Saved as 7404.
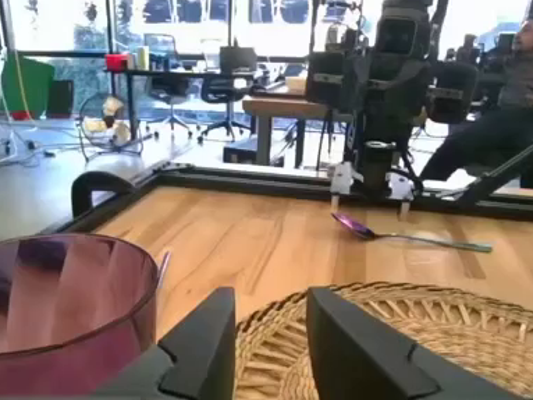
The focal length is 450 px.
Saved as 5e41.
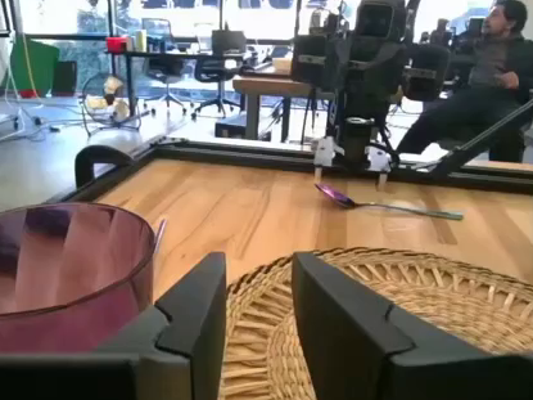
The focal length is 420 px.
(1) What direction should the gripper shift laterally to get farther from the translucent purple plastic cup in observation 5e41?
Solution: right
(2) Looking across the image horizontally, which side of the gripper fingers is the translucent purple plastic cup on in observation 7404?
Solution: left
